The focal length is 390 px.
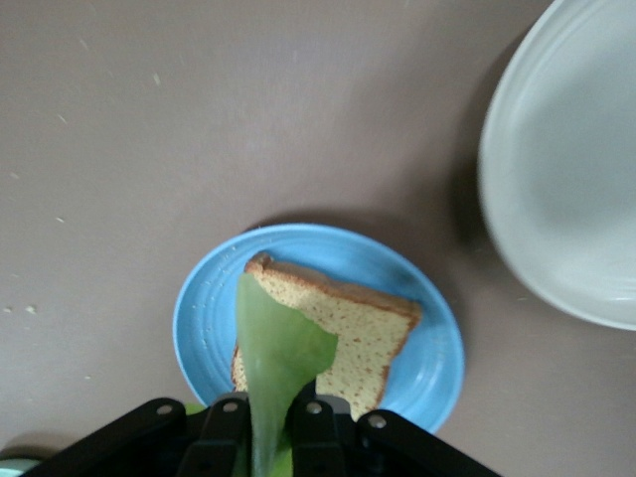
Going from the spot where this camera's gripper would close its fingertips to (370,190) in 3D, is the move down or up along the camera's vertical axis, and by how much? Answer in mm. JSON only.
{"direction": "up", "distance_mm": 91}

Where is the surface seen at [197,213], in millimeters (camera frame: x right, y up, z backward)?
(-87, 19, -273)

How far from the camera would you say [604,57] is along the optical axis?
0.192 meters

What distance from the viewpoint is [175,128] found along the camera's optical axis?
253 mm

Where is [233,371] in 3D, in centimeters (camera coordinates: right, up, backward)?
(-6.8, -10.1, -29.7)

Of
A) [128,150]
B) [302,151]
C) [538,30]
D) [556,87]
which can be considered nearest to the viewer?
[538,30]

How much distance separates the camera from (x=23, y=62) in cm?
25.4

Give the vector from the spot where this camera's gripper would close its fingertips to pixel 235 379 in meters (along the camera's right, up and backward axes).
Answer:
(-0.055, -0.048, -0.133)

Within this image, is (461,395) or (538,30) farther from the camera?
(461,395)

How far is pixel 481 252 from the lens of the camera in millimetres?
246

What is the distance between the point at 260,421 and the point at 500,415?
0.251 meters

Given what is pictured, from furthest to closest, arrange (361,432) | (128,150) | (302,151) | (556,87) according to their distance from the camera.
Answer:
(128,150) > (302,151) > (556,87) > (361,432)

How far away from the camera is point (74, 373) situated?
1.166ft

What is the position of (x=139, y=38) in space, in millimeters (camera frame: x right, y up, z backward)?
(-112, 125, -236)

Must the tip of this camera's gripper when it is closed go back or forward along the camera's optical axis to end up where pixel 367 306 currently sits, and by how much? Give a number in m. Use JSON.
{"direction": "forward", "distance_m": 0.063}

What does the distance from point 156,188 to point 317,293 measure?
139mm

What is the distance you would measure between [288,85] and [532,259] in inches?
6.97

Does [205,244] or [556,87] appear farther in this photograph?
[205,244]

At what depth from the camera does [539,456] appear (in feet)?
0.981

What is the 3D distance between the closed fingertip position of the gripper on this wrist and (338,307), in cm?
7.4

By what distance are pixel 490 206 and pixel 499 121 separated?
0.147 feet

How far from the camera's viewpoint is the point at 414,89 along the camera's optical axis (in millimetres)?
219

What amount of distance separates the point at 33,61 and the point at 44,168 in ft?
0.239

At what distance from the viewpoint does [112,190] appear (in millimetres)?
278

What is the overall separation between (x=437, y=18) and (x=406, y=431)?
202 mm

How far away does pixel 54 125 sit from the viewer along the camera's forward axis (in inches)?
10.53

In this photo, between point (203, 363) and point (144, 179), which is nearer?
point (144, 179)
